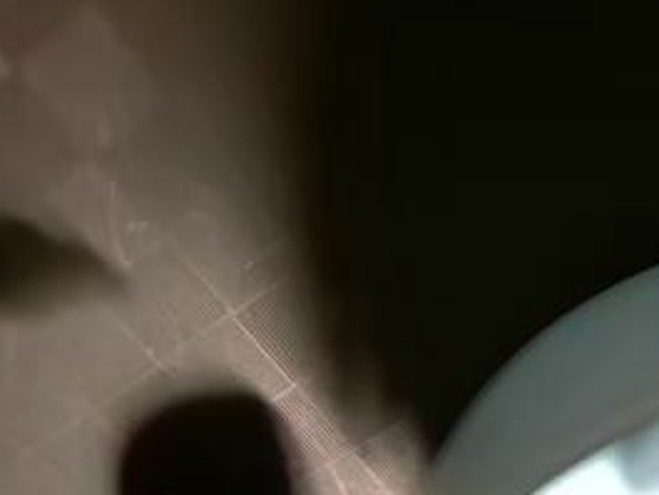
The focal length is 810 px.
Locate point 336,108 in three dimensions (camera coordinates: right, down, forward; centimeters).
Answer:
(0.1, -1.6, 9.6)

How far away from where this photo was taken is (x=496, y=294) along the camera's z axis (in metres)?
0.10

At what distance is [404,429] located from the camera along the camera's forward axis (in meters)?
0.11

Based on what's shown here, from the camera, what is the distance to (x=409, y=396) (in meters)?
0.11

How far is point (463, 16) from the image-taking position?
0.09 metres

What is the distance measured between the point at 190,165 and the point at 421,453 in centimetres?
4.9

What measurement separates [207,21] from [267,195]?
21 millimetres

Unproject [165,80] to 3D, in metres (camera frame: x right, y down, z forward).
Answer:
(-0.018, -0.019, 0.098)

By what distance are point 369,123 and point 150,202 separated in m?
0.03

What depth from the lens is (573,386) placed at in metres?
0.10

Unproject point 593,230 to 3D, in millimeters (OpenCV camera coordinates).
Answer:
(33, -2, 96)

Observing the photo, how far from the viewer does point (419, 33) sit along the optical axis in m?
0.09

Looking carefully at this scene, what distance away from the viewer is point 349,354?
0.11 metres

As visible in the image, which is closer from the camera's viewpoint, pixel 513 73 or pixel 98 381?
pixel 513 73

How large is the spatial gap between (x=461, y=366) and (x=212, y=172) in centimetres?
4.0

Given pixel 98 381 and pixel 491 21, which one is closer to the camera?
pixel 491 21

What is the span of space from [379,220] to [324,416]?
0.095ft

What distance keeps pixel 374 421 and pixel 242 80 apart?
0.154ft

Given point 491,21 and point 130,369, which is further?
point 130,369

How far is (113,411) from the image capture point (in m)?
0.11

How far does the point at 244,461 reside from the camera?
4.47 inches
